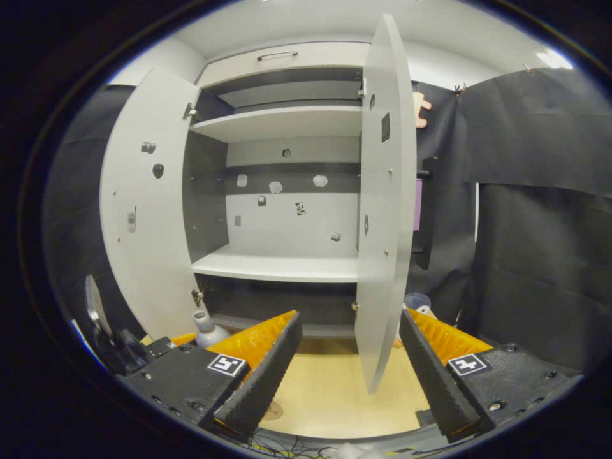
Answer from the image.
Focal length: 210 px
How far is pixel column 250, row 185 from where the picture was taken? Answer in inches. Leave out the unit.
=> 29.1
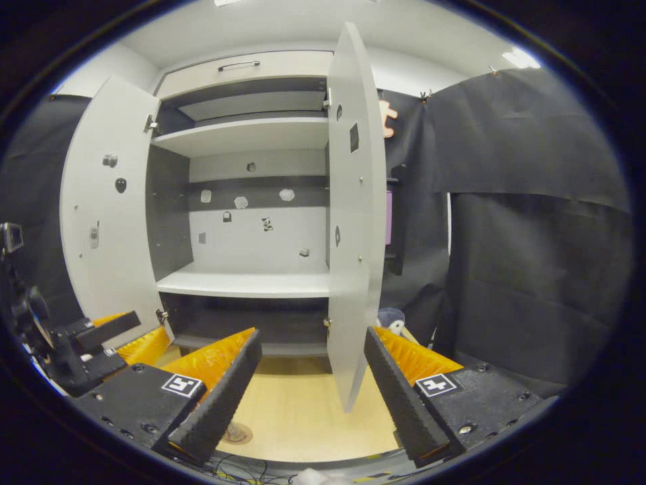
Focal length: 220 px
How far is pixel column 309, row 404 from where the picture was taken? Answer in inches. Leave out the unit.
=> 16.7
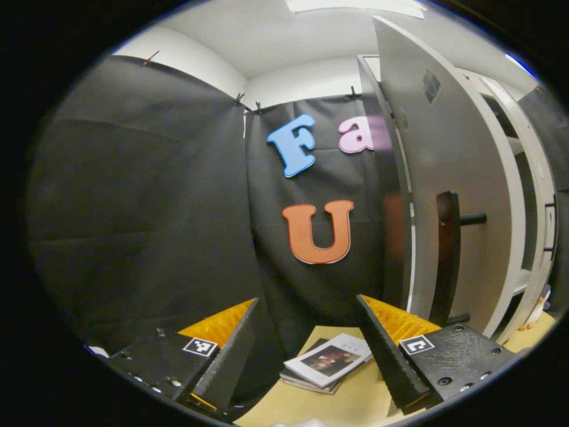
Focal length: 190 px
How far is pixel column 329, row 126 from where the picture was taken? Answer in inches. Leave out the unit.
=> 32.0
